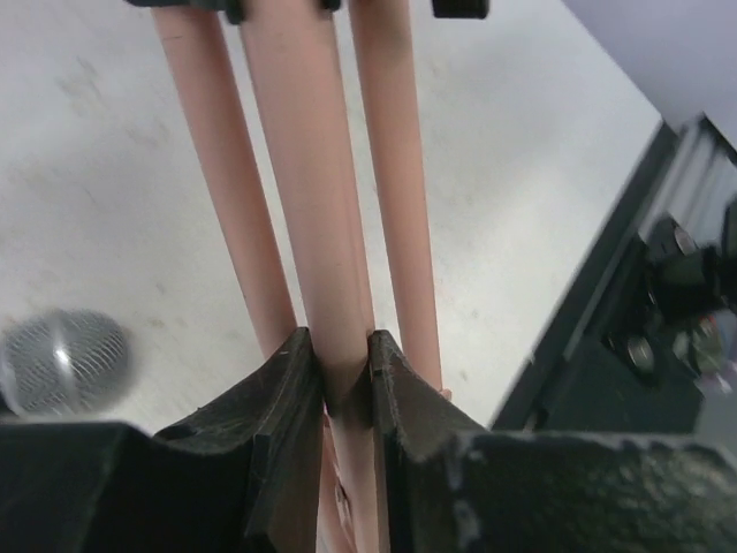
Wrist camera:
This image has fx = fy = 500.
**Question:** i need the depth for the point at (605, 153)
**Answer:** 20.9 in

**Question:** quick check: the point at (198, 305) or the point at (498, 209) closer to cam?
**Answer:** The point at (198, 305)

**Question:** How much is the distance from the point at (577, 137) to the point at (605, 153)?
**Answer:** 1.6 in

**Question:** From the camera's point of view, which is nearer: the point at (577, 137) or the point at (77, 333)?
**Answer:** The point at (77, 333)

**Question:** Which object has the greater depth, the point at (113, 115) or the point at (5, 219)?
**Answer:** The point at (113, 115)

